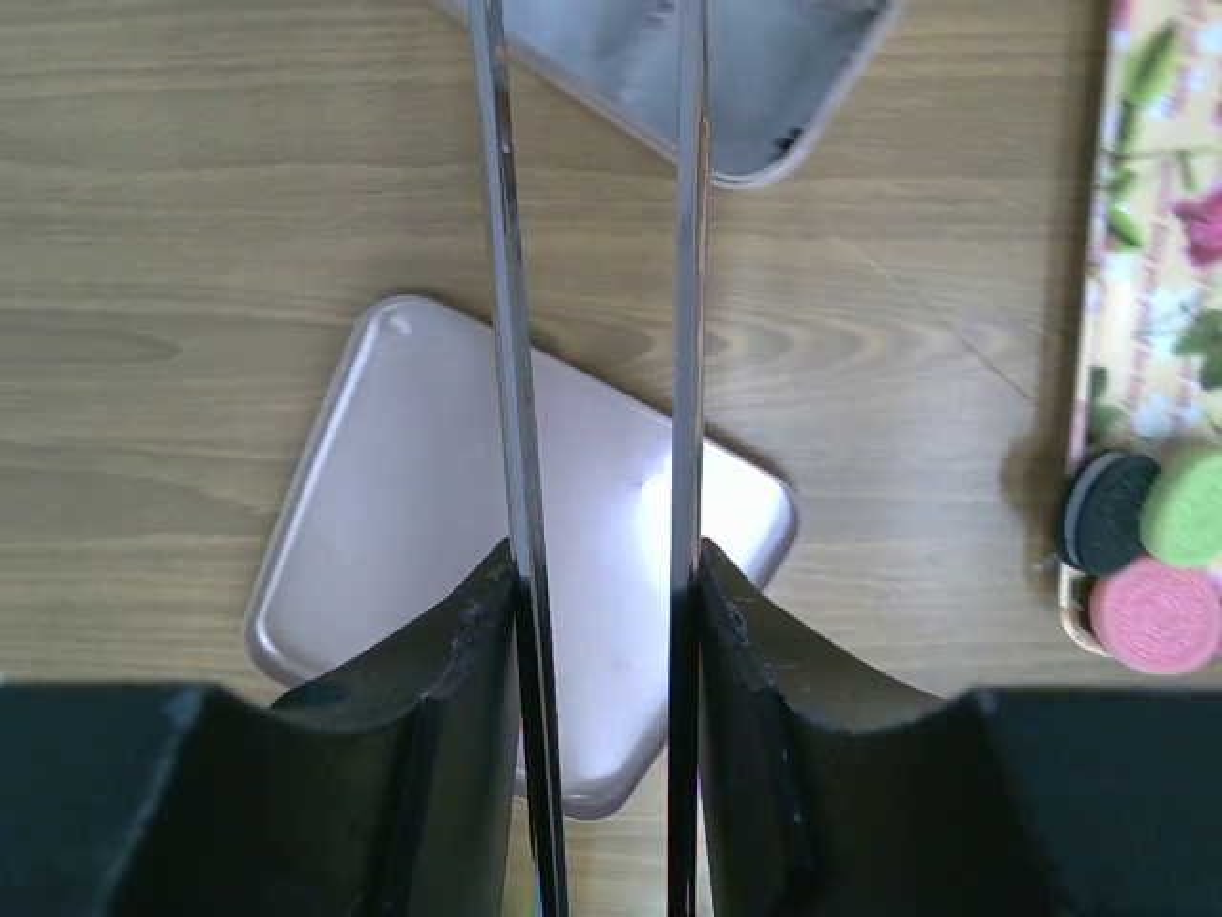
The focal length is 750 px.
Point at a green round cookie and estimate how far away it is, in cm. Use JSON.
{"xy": [1180, 514], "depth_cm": 25.9}
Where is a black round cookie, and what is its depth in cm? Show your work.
Location: (1104, 495)
Edges: (1092, 575), (1118, 451)
Span in pixels = √((1118 − 1092)² + (575 − 451)²) = 127 px
Actual span ≈ 4.4 cm
Distance = focal length × actual span / span in pixels = 750 × 4.4 / 127 = 26.0 cm
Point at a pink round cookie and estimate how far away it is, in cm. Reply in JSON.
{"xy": [1156, 612], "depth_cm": 27.8}
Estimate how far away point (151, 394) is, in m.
0.299
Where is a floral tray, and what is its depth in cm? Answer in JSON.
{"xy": [1148, 392], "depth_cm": 26.8}
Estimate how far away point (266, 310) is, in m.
0.285
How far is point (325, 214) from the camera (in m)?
0.273
